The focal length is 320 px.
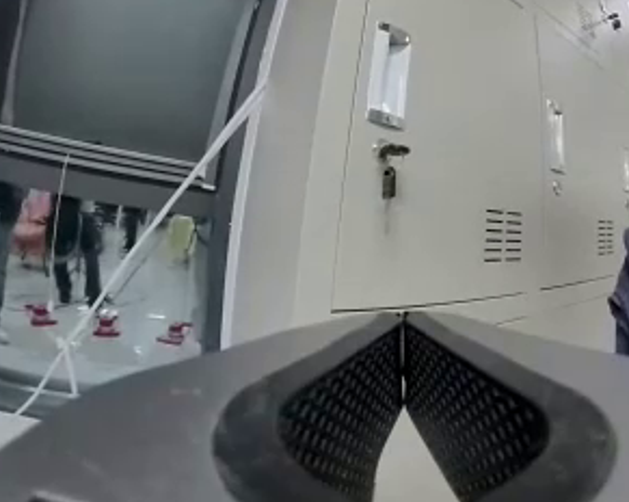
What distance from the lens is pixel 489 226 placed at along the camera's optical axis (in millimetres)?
330

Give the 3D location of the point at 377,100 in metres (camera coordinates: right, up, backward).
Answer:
(0.053, 0.133, -0.268)

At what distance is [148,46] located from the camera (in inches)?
32.45

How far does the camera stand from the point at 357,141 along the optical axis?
26.8cm

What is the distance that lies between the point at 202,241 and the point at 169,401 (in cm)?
97.7

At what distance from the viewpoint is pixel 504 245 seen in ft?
1.122

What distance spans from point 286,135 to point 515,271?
12.37 inches

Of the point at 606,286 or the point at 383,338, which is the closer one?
the point at 383,338

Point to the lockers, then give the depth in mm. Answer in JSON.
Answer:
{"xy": [444, 135], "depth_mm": 297}

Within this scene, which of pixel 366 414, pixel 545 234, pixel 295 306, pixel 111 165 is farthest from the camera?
pixel 111 165

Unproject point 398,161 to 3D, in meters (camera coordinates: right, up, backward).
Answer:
(0.075, 0.080, -0.283)

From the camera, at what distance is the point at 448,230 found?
31.1 cm

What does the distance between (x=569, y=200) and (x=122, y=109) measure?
3.485 feet

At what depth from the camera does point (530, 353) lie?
0.258 feet

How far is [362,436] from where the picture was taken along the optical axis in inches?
3.90

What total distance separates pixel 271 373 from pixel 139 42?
1.084m

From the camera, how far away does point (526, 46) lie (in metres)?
0.331

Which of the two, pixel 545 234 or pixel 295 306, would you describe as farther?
pixel 545 234
